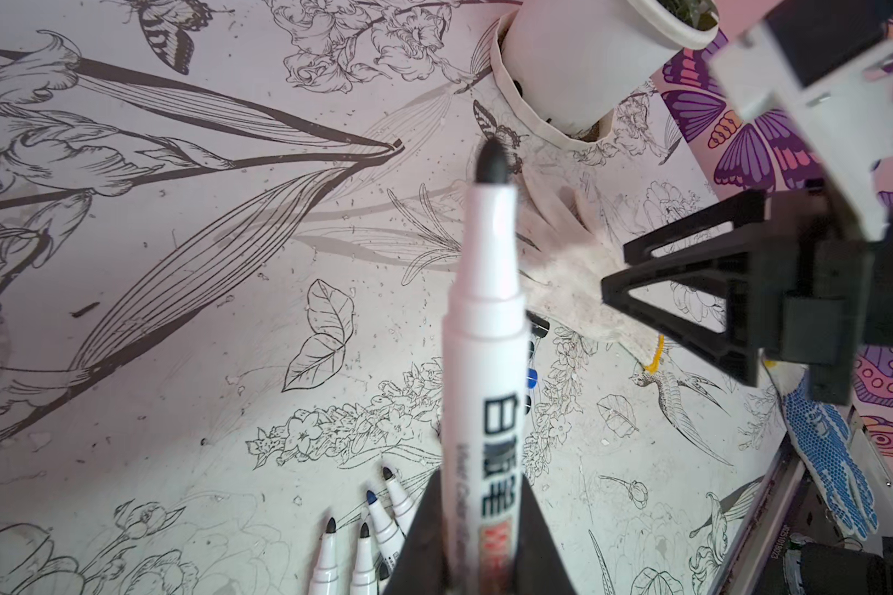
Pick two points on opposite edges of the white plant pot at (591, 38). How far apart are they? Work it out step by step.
True span ≈ 13.1 cm
Opposite edges: (524, 0), (643, 82)
Apparent span = √((643 - 524)² + (82 - 0)²) = 145 px
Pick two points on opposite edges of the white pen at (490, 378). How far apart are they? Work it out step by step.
True span ≈ 1.3 cm
Opposite edges: (443, 377), (525, 380)
Apparent span = √((525 - 443)² + (380 - 377)²) = 82 px
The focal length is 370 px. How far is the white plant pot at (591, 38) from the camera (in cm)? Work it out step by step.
Distance = focal length × true span / apparent span = 370 × 13.1 / 145 = 33.4 cm
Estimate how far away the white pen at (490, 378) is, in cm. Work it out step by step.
Distance = focal length × true span / apparent span = 370 × 1.3 / 82 = 5.9 cm
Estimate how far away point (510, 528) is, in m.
0.06
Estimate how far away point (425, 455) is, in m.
0.23
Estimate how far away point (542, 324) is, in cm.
30.6
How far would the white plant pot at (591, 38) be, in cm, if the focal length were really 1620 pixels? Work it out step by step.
Distance = focal length × true span / apparent span = 1620 × 13.1 / 145 = 146.4 cm
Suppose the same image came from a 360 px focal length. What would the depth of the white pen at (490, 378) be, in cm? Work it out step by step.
Distance = focal length × true span / apparent span = 360 × 1.3 / 82 = 5.7 cm
